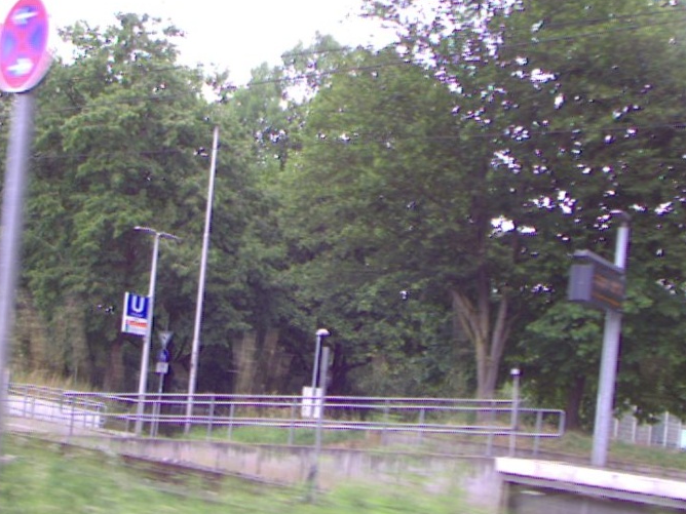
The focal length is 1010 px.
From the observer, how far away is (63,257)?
102ft

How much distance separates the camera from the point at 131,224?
2901 cm

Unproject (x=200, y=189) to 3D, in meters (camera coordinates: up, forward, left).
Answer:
(1.87, 30.17, 4.23)

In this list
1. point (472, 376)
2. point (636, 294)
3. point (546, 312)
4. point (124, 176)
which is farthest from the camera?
point (124, 176)

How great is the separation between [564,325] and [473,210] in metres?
3.14

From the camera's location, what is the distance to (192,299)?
94.3 ft

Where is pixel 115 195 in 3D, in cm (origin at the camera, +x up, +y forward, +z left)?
(173, 3025, 676)

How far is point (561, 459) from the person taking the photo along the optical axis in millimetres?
18237

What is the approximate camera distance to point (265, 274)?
101 feet

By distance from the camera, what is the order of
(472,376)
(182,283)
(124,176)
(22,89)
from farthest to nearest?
(182,283), (124,176), (472,376), (22,89)

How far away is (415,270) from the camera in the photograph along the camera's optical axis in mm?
21663

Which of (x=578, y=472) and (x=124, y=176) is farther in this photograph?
(x=124, y=176)

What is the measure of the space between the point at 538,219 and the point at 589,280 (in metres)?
8.80

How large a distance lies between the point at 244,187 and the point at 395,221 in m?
13.1

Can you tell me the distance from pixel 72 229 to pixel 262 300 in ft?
21.7

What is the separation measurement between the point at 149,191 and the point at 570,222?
15.1 m

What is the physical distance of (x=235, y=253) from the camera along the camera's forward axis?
31575mm

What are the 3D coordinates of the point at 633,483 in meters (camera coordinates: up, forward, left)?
(-3.16, 14.64, -4.18)

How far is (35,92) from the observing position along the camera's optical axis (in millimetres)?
4399

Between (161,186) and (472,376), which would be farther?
(161,186)

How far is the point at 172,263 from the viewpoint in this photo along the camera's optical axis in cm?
2878

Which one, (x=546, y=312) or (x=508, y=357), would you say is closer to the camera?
(x=508, y=357)

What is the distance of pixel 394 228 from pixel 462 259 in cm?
162
